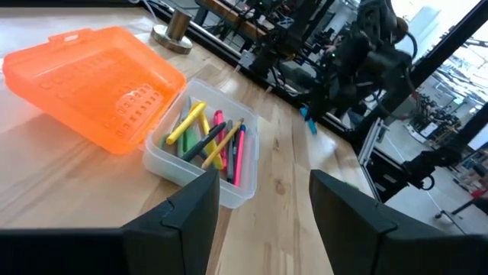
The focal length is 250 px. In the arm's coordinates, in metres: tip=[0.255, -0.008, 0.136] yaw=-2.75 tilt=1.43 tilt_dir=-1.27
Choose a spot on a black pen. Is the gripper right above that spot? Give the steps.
Black pen: pixel (192, 153)
Going straight down, the gripper lands: below the picture
Gap right in the picture ≈ -0.018 m
Gap up in the picture ≈ 0.164 m
Picture right, in the arm's axes = (cos(yaw), sin(yaw)) = (cos(-2.75), sin(-2.75)) = (-0.924, -0.382)
Picture up, in the arm's axes = (-sin(yaw), cos(yaw)) = (0.382, -0.924)
Move = gap right × picture right + gap up × picture up = -0.018 × (-0.924, -0.382) + 0.164 × (0.382, -0.924) = (0.079, -0.145) m
New position = tip + move = (0.255, -0.008) + (0.079, -0.145) = (0.334, -0.153) m
Length of the move = √(0.079² + (-0.145)²) = 0.165 m
Lined up (within 0.02 m)? 0.165 ≥ 0.02, so no
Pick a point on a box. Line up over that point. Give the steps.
Box: pixel (163, 163)
Going straight down, the gripper lands: below the picture
Gap right in the picture ≈ -0.043 m
Gap up in the picture ≈ 0.118 m
Picture right, in the arm's axes = (cos(yaw), sin(yaw)) = (cos(-2.75), sin(-2.75)) = (-0.924, -0.382)
Picture up, in the arm's axes = (-sin(yaw), cos(yaw)) = (0.382, -0.924)
Move = gap right × picture right + gap up × picture up = -0.043 × (-0.924, -0.382) + 0.118 × (0.382, -0.924) = (0.085, -0.093) m
New position = tip + move = (0.255, -0.008) + (0.085, -0.093) = (0.340, -0.101) m
Length of the move = √(0.085² + (-0.093)²) = 0.126 m
Lined up to begin with (within 0.02 m)? 0.126 ≥ 0.02, so no
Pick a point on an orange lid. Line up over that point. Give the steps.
Orange lid: pixel (92, 76)
Going straight down, the gripper lands: below the picture
Gap right in the picture ≈ -0.175 m
Gap up in the picture ≈ 0.237 m
Picture right, in the arm's axes = (cos(yaw), sin(yaw)) = (cos(-2.75), sin(-2.75)) = (-0.924, -0.382)
Picture up, in the arm's axes = (-sin(yaw), cos(yaw)) = (0.382, -0.924)
Move = gap right × picture right + gap up × picture up = -0.175 × (-0.924, -0.382) + 0.237 × (0.382, -0.924) = (0.252, -0.152) m
New position = tip + move = (0.255, -0.008) + (0.252, -0.152) = (0.507, -0.160) m
Length of the move = √(0.252² + (-0.152)²) = 0.294 m
Lined up to begin with (within 0.02 m)? 0.294 ≥ 0.02, so no
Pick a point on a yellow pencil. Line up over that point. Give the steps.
Yellow pencil: pixel (207, 163)
Going straight down, the gripper lands: below the picture
Gap right in the picture ≈ 0.004 m
Gap up in the picture ≈ 0.161 m
Picture right, in the arm's axes = (cos(yaw), sin(yaw)) = (cos(-2.75), sin(-2.75)) = (-0.924, -0.382)
Picture up, in the arm's axes = (-sin(yaw), cos(yaw)) = (0.382, -0.924)
Move = gap right × picture right + gap up × picture up = 0.004 × (-0.924, -0.382) + 0.161 × (0.382, -0.924) = (0.058, -0.150) m
New position = tip + move = (0.255, -0.008) + (0.058, -0.150) = (0.313, -0.158) m
Length of the move = √(0.058² + (-0.150)²) = 0.161 m
Lined up to begin with (within 0.02 m)? 0.161 ≥ 0.02, so no
